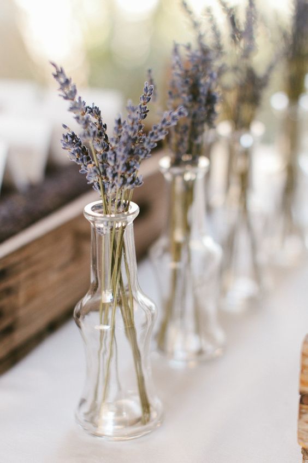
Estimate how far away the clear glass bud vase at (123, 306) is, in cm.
67.2
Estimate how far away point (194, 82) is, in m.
0.711
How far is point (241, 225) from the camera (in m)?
0.856
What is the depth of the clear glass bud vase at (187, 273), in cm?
76.4
